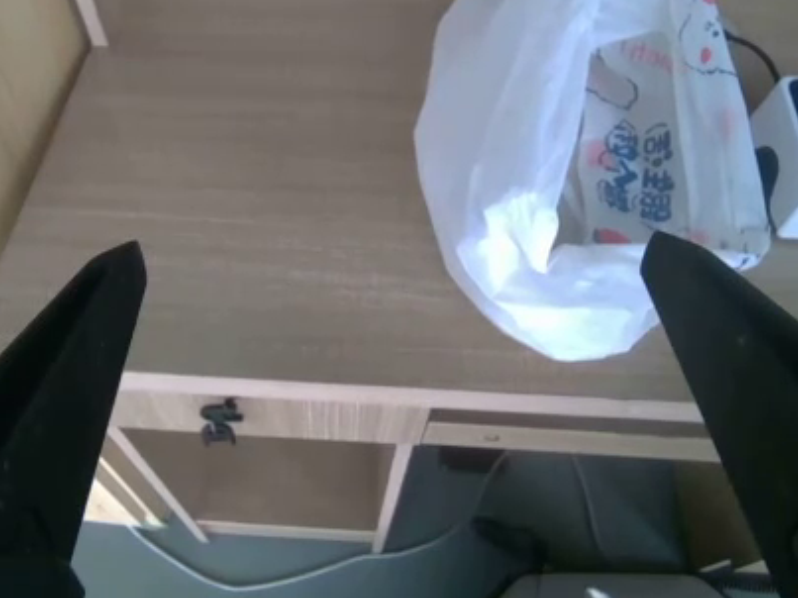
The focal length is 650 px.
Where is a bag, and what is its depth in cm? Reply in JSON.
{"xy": [557, 173], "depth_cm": 34.8}
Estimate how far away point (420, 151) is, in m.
0.484
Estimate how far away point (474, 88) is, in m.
0.434
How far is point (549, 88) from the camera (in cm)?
37.3
